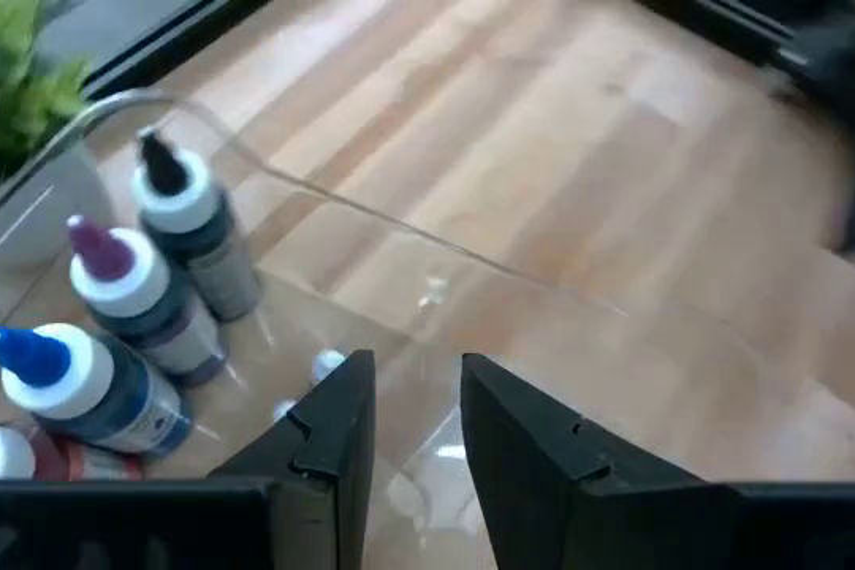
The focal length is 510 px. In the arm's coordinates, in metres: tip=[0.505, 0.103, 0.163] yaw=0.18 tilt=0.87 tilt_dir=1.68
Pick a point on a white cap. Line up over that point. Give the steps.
White cap: pixel (7, 453)
Spot straight below the gripper: (378, 487)
Offset right in the picture ≈ -0.112 m
Offset up in the picture ≈ -0.007 m, ignoring height (the point only appears above the landing spot because of the viewpoint)
Picture right, in the arm's axes = (cos(yaw), sin(yaw)) = (cos(0.18), sin(0.18)) = (0.984, 0.179)
Picture up, in the arm's axes = (-sin(yaw), cos(yaw)) = (-0.179, 0.984)
Move = offset right × picture right + offset up × picture up = -0.112 × (0.984, 0.179) + (-0.007) × (-0.179, 0.984) = (-0.109, -0.027) m
New position = tip + move = (0.505, 0.103) + (-0.109, -0.027) = (0.396, 0.076) m
Distance to move = √((-0.109)² + (-0.027)²) = 0.112 m
Lined up before the move (within 0.02 m)? 0.112 ≥ 0.02, so no
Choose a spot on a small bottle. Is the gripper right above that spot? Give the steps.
Small bottle: pixel (148, 309)
Spot straight below the gripper: (378, 487)
Offset right in the picture ≈ -0.086 m
Offset up in the picture ≈ 0.044 m
Picture right, in the arm's axes = (cos(yaw), sin(yaw)) = (cos(0.18), sin(0.18)) = (0.984, 0.179)
Picture up, in the arm's axes = (-sin(yaw), cos(yaw)) = (-0.179, 0.984)
Move = offset right × picture right + offset up × picture up = -0.086 × (0.984, 0.179) + 0.044 × (-0.179, 0.984) = (-0.092, 0.028) m
New position = tip + move = (0.505, 0.103) + (-0.092, 0.028) = (0.413, 0.131) m
Distance to move = √((-0.092)² + 0.028²) = 0.096 m
Lined up (within 0.02 m)? 0.096 ≥ 0.02, so no
